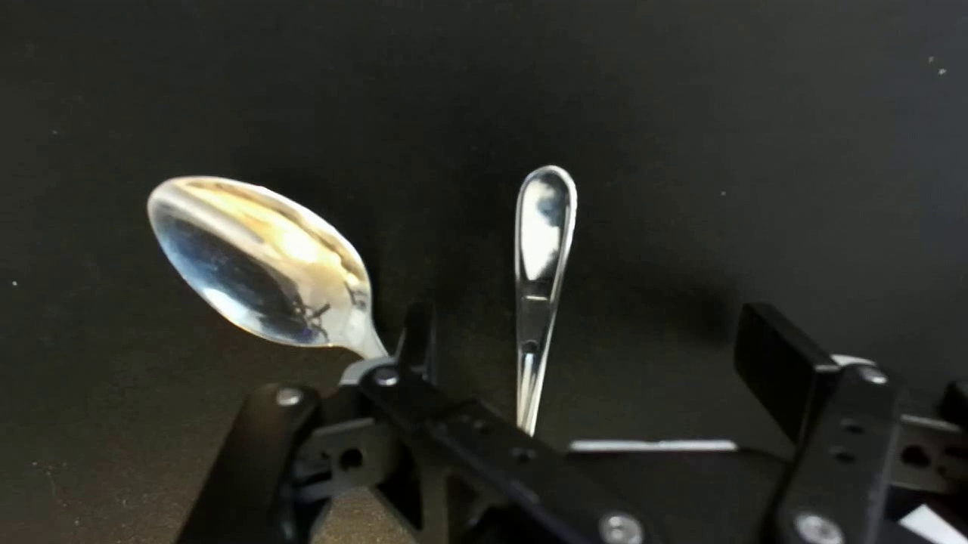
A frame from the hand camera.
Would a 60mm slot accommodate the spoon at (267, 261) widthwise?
yes
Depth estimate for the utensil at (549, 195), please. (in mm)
161mm
